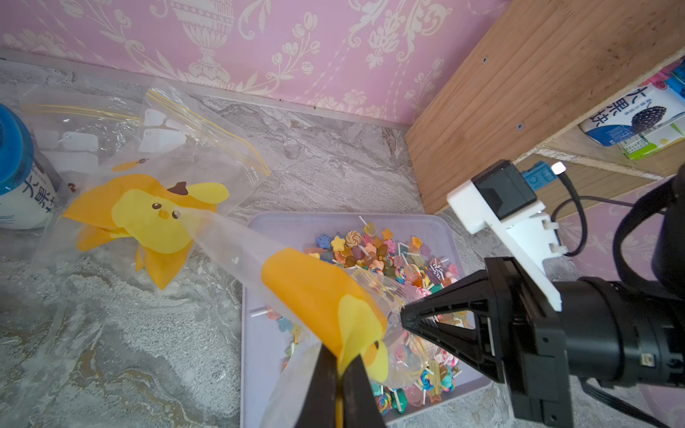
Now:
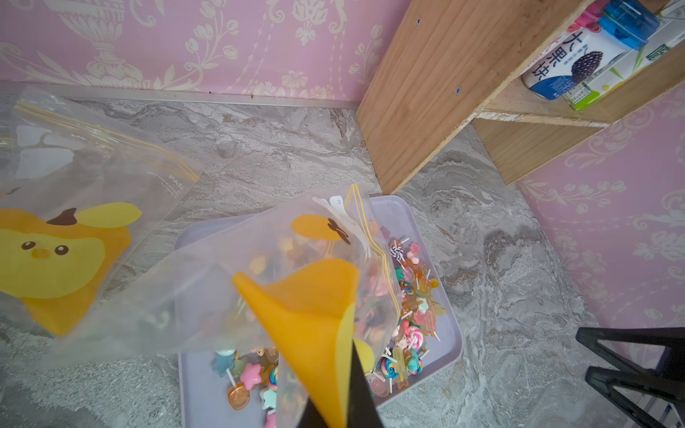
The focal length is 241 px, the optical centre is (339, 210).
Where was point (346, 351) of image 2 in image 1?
on the gripper
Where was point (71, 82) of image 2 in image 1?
[172, 77]
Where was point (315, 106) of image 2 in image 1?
[369, 124]
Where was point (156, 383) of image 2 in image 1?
[219, 348]
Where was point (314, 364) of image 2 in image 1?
moved
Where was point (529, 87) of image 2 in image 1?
[585, 131]
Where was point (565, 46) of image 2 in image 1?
[628, 98]
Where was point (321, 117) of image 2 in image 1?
[374, 134]
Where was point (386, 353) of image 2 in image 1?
[425, 364]
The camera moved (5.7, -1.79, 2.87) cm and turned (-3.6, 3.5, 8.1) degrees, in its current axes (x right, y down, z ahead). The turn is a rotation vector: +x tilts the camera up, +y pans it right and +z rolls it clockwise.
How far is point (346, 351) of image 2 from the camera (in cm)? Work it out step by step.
Match in image 1: it moves with the camera, so can't triangulate
Estimated depth ≈ 8.0 cm
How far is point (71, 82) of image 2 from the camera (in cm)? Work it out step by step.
Match in image 1: (172, 77)
Lens distortion: small, but non-square pixels can throw off triangulation
Estimated depth ≈ 35.9 cm
